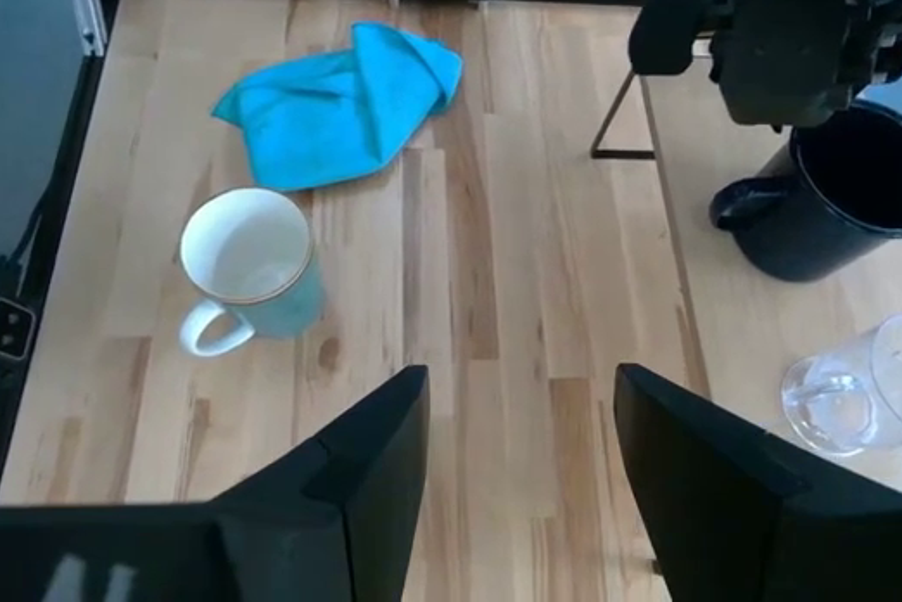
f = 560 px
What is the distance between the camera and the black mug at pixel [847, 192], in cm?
39 cm
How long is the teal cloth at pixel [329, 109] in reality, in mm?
246 mm
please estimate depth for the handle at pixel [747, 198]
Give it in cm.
36 cm
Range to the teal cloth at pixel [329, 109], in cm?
58 cm
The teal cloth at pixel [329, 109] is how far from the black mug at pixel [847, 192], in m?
0.47 m
